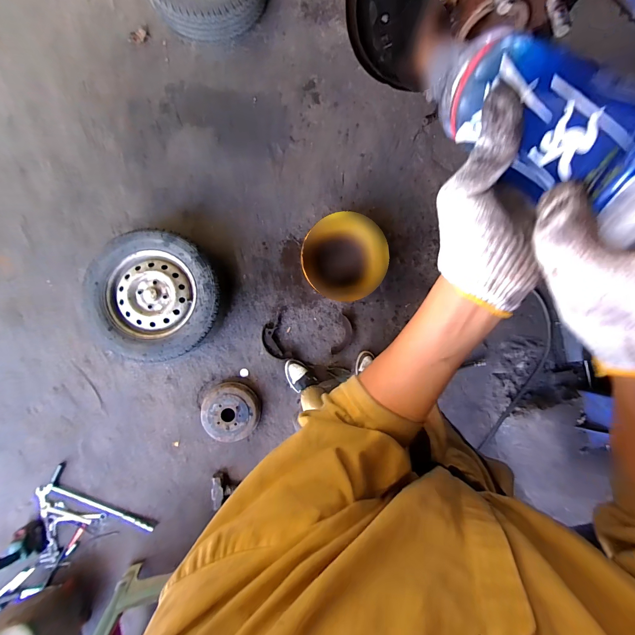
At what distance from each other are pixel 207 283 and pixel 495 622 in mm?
1253

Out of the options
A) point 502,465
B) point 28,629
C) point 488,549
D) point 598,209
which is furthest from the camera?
point 28,629

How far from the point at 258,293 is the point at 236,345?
10.42 inches

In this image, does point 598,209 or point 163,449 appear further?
point 163,449

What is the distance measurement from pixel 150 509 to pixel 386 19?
1.725 m

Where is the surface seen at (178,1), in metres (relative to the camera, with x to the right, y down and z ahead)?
(-0.574, -1.308, 1.281)

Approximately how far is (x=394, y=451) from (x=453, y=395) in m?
1.343

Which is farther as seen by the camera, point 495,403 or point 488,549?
point 495,403

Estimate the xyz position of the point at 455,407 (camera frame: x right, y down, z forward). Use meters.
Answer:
(0.653, 0.425, 1.467)

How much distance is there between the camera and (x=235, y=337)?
1.444m

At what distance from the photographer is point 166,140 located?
145.9cm

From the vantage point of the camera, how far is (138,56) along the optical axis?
1.439 metres

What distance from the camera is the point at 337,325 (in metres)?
1.448

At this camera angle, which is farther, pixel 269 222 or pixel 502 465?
pixel 269 222

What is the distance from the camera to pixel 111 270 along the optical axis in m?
1.266

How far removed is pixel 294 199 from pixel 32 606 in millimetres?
1829

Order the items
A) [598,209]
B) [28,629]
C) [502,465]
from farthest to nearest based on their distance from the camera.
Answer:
[28,629] → [502,465] → [598,209]

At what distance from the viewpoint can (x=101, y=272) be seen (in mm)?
1231

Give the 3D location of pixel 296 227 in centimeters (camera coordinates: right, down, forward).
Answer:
(-10.0, -42.3, 145.1)

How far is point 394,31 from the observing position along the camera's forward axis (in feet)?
1.096

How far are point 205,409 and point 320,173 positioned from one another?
3.957 feet

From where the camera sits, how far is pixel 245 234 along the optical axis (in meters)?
1.459

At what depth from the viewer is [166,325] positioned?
1286 mm
